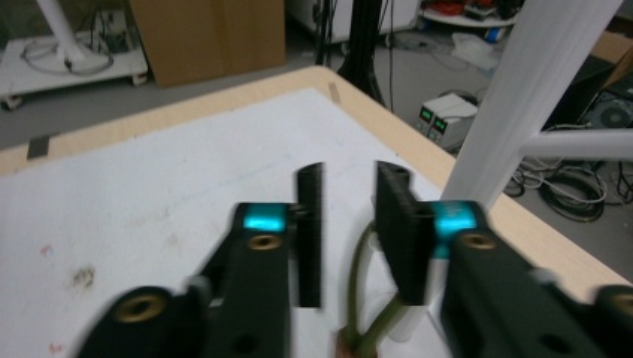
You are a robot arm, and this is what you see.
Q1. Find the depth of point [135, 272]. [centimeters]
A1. I'd say 27.1 cm.

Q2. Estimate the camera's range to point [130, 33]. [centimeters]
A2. That's 184.0 cm.

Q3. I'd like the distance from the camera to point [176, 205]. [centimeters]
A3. Maybe 32.6 cm.

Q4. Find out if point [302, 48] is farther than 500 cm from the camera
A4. No.

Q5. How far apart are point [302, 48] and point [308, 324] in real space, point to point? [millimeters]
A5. Approximately 2175 mm.

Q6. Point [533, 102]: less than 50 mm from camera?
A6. No.

